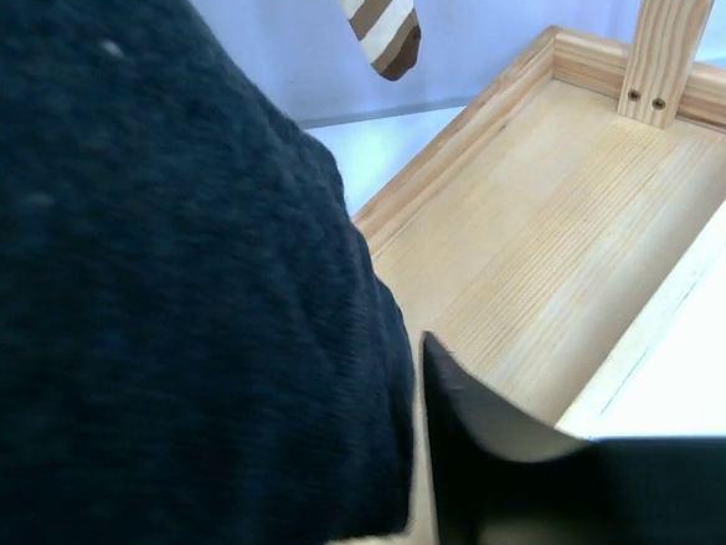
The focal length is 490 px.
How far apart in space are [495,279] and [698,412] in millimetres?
164

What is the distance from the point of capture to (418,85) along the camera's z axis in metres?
0.542

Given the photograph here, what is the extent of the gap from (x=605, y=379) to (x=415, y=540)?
6.16 inches

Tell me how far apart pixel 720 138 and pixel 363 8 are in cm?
32.1

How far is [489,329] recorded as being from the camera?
36.9 centimetres

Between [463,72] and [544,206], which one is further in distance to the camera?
[463,72]

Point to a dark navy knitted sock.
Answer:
[159, 296]

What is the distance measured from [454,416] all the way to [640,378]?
302 millimetres

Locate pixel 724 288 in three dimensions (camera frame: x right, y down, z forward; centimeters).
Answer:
(26.3, 1.2, 34.3)

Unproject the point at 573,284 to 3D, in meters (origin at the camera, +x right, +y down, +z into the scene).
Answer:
(0.164, 0.010, 0.371)

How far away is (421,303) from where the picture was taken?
397 millimetres

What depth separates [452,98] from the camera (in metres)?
0.543

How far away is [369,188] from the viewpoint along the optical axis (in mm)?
493

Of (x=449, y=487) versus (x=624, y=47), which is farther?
(x=624, y=47)

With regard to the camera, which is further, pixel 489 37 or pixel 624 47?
pixel 489 37

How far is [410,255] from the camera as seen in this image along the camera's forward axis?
42.6 cm

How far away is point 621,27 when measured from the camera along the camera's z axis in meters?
0.469

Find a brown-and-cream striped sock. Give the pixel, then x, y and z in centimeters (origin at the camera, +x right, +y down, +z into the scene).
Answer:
(381, 21), at (1.5, -20.2, 39.3)

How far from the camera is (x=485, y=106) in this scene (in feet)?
1.457
